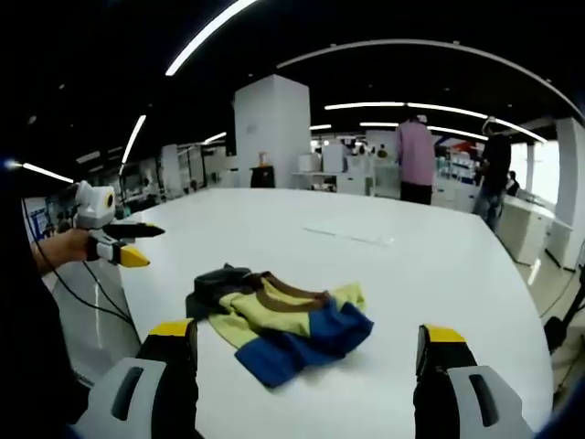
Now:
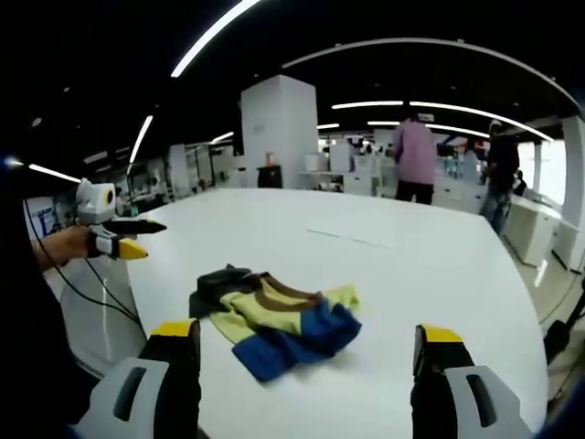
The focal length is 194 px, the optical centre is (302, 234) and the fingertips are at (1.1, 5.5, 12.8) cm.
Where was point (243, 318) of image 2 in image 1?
[245, 320]
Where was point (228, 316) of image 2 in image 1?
[229, 319]
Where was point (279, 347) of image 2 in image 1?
[287, 351]
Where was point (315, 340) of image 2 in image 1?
[325, 341]
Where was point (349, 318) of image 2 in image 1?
[360, 317]
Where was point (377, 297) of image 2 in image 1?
[380, 296]
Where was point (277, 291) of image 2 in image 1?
[279, 291]
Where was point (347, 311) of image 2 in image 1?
[357, 310]
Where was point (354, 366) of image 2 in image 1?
[363, 366]
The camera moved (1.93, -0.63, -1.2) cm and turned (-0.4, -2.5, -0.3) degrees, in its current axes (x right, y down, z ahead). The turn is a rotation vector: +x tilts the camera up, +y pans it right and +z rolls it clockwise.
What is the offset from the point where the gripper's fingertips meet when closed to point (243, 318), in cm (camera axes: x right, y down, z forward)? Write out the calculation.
In image 1: (245, 320)
Lens distortion: small
Corrected for the turn = (245, 320) rotated by (0.4, 2.5, 0.3) degrees = (254, 317)
Disparity in x = 254 − 243 = 11 px
Pixels from centre = 254 − 302 = -48 px
Depth = (focal length × move right − pixels from centre × move ahead) / disparity = (194 × 1.93 − (-48) × (-1.2)) / 11 = (374.42 − 57.6) / 11 = 316.82 / 11 = 28.8 cm
Right of the camera ≈ -9.7 cm
Down from the camera ≈ 13.7 cm
From the fingertips = (right, down, depth) − fingertips = (-9.7, 13.7, 28.8) − (1.1, 5.5, 12.8) = (-10.8, 8.2, 16.0) cm
Between the fingers? no
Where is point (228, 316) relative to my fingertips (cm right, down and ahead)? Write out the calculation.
In image 1: (229, 319)
Lens distortion: noticeable, but triangulation still works here
Corrected for the turn = (229, 319) rotated by (0.4, 2.5, 0.3) degrees = (238, 316)
Disparity in x = 238 − 228 = 10 px
Pixels from centre = 238 − 302 = -64 px
Depth = (focal length × move right − pixels from centre × move ahead) / disparity = (194 × 1.93 − (-64) × (-1.2)) / 10 = (374.42 − 76.8) / 10 = 297.62 / 10 = 29.8 cm
Right of the camera ≈ -12.8 cm
Down from the camera ≈ 14.2 cm
From the fingertips = (right, down, depth) − fingertips = (-12.8, 14.2, 29.8) − (1.1, 5.5, 12.8) = (-13.9, 8.7, 17.0) cm
Between the fingers? no
